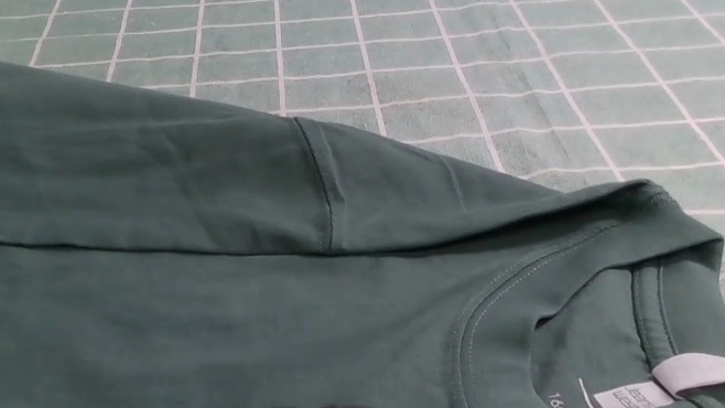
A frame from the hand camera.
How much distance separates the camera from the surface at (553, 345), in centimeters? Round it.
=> Close to 35 cm.
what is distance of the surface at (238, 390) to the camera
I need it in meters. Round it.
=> Around 0.33 m.
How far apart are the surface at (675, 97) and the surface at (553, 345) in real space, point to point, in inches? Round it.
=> Around 8 in.
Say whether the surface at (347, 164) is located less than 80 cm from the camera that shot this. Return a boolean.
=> True
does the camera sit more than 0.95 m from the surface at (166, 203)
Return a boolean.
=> False
